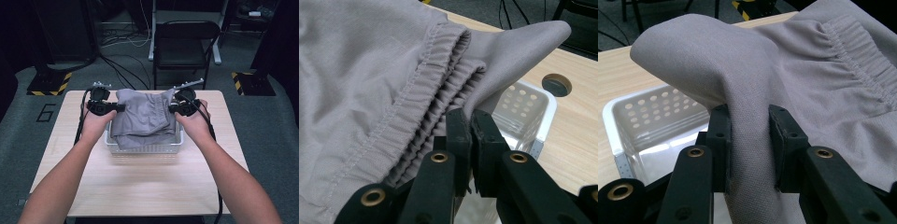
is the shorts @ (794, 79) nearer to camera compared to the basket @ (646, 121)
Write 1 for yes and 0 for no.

1

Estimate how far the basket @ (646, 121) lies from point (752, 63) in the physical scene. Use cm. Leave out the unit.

21.1

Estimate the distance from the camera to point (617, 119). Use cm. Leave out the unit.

22.3

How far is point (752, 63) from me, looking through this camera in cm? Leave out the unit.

12.0

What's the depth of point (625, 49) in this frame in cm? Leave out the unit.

35.5

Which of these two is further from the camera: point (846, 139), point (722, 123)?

point (846, 139)

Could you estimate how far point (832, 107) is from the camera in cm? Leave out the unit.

17.3

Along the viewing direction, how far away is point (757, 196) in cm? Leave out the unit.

8.3

